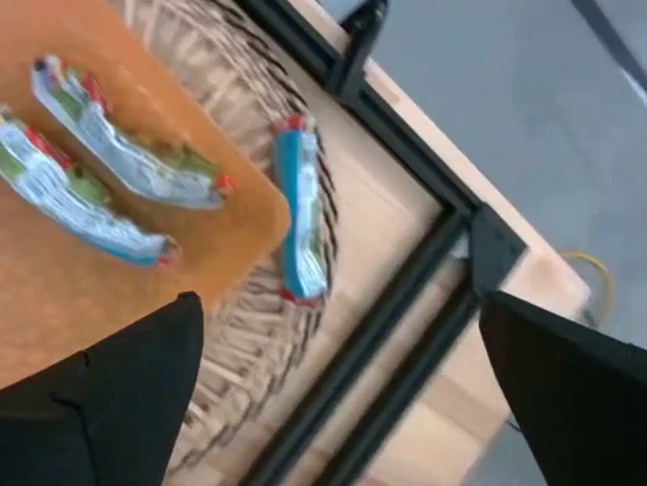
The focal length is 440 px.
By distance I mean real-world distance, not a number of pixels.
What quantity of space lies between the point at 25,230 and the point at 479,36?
55.33 inches

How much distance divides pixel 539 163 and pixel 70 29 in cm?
149.0

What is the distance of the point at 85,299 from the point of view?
0.286 m

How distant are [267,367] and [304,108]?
19.1 cm

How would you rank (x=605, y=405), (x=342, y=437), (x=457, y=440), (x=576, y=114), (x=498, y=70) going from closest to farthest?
1. (x=605, y=405)
2. (x=342, y=437)
3. (x=457, y=440)
4. (x=498, y=70)
5. (x=576, y=114)

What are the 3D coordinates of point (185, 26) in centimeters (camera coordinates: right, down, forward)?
(-9.1, -14.2, 28.7)

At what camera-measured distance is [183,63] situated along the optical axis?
289 millimetres

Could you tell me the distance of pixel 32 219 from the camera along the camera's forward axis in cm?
27.1

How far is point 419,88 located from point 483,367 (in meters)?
1.074

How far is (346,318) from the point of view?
1.161 ft

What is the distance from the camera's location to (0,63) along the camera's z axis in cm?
25.6

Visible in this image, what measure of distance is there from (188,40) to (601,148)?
1.658 meters

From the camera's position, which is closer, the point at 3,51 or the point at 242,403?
the point at 3,51

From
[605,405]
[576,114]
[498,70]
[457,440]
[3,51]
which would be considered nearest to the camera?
[605,405]

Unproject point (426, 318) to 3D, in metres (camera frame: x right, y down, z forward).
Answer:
(0.084, 0.061, 0.368)

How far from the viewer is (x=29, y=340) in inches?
10.92

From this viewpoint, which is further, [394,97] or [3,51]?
[394,97]

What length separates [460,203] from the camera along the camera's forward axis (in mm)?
353

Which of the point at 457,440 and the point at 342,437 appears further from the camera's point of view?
the point at 457,440

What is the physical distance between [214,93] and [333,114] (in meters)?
0.087

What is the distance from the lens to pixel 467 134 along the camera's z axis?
137.1cm

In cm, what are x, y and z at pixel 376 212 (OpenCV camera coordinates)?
(4.1, -2.4, 35.0)

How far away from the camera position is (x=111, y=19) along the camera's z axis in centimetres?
27.2
